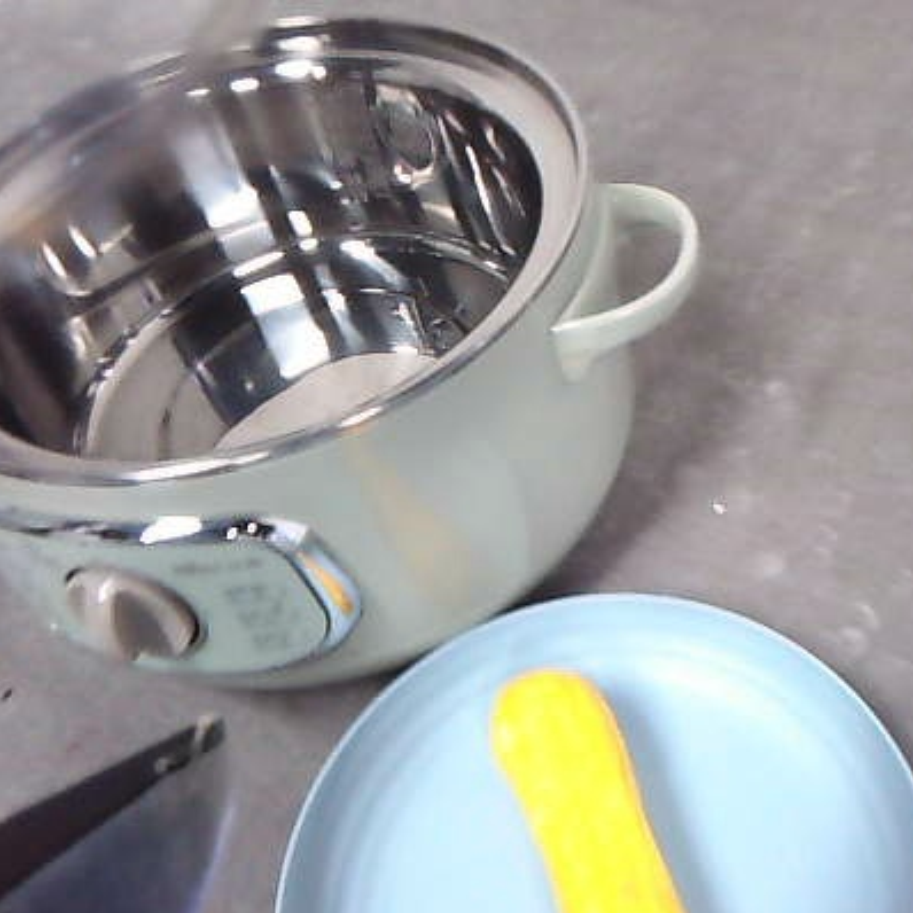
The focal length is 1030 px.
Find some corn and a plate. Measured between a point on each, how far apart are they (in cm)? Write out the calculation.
Corn: pixel (602, 847), depth ≈ 30.2 cm
Plate: pixel (810, 806), depth ≈ 33.5 cm
Offset in the image plane ≈ 6.8 cm
Depth offset = 33.5 - 30.2 = 3.3 cm
Total distance = √(offset in the image plane² + depth offset²) = √(6.8² + 3.3²) = 7.6 cm
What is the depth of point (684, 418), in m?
0.452
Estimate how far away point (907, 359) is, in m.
0.457
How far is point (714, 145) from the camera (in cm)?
56.8
